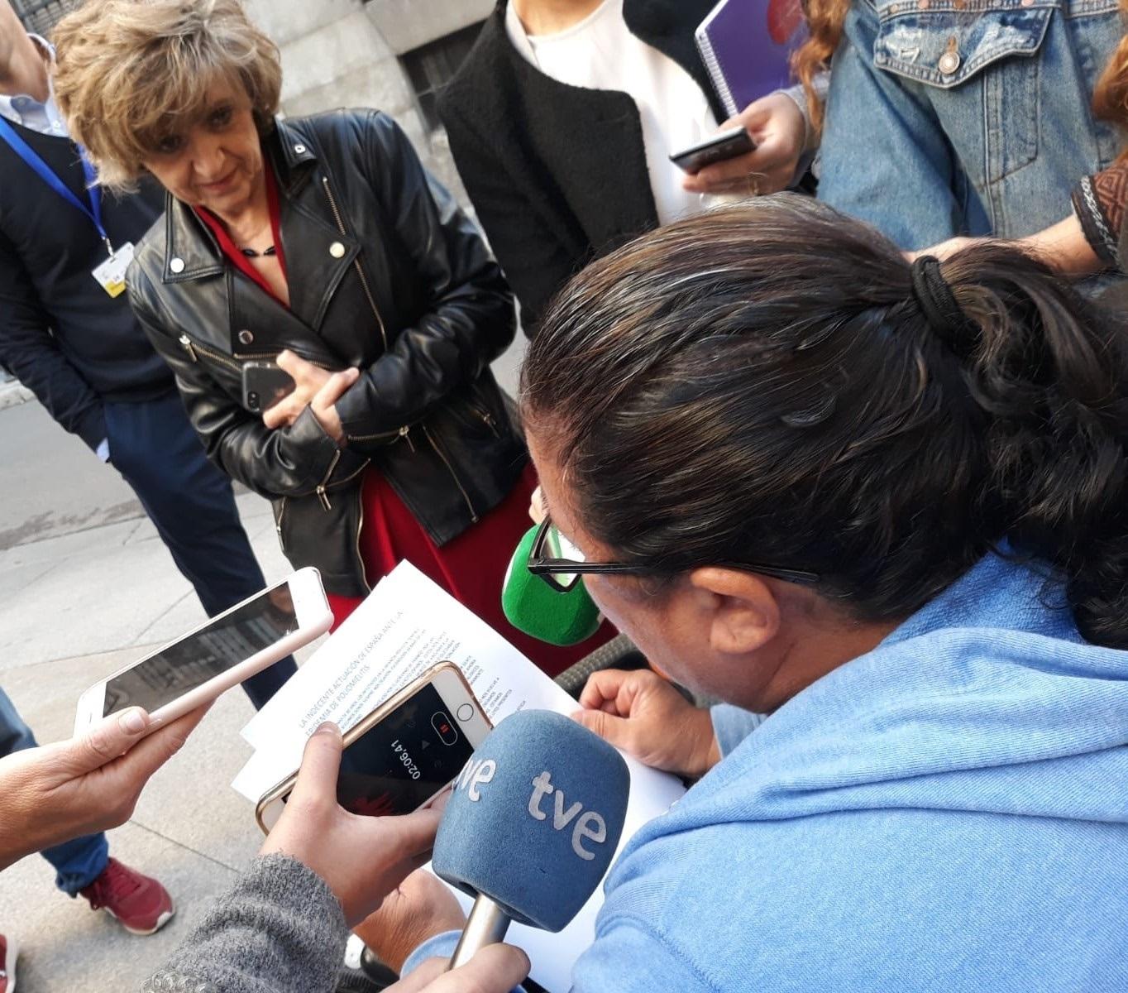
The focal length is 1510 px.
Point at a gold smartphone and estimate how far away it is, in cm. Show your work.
Location: (402, 748)
Edges: (264, 832), (476, 701)
Apparent size = sqrt((476 - 264)^2 + (832 - 701)^2) = 249 px
Actual size ≈ 12.9 cm
Distance from the camera = focal length * actual size / apparent size = 1510 * 12.9 / 249 = 78.2 cm
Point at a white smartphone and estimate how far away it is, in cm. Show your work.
Location: (214, 654)
Edges: (74, 726), (325, 598)
Apparent size = sqrt((325 - 74)^2 + (726 - 598)^2) = 282 px
Actual size ≈ 15.3 cm
Distance from the camera = focal length * actual size / apparent size = 1510 * 15.3 / 282 = 81.9 cm
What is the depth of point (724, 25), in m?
0.892
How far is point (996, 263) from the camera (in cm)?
66.1
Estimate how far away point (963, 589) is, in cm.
64.9
